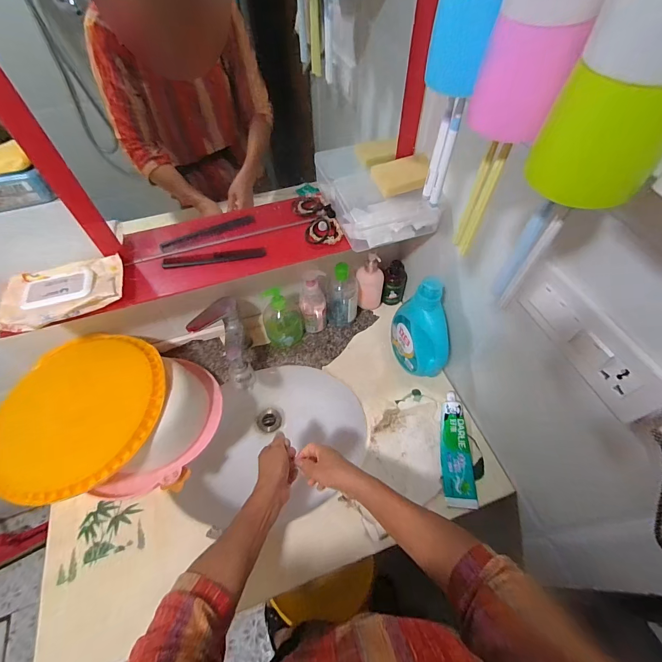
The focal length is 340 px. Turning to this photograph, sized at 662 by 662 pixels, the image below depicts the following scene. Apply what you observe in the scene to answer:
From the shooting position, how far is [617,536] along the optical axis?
439 mm

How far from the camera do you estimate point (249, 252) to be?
60.9cm

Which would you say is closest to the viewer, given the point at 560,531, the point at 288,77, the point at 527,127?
the point at 527,127

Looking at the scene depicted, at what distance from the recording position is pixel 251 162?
3.181 feet

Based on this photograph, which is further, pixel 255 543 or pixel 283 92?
pixel 283 92

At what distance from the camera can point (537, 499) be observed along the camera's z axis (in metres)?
0.57

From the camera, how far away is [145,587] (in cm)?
53.6

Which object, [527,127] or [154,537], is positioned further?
[154,537]

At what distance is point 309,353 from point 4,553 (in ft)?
4.32

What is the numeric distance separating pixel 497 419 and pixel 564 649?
349mm

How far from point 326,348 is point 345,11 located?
28.12 inches

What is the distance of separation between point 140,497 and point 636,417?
0.74 m

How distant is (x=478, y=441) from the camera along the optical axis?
66.2 cm

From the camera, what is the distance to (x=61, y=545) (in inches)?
22.64

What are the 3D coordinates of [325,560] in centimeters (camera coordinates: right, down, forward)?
(-0.9, 37.4, 55.3)

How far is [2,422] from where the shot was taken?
1.954ft

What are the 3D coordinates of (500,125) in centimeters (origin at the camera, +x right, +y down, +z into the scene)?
(13.7, -16.5, 27.4)

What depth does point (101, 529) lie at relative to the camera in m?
0.59

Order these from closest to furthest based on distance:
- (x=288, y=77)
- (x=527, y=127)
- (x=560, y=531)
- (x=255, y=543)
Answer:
(x=527, y=127), (x=255, y=543), (x=560, y=531), (x=288, y=77)

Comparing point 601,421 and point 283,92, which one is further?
point 283,92

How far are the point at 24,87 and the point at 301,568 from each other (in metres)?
2.15

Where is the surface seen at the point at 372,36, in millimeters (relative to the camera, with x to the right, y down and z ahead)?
(80, -571, 659)

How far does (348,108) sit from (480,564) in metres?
0.94
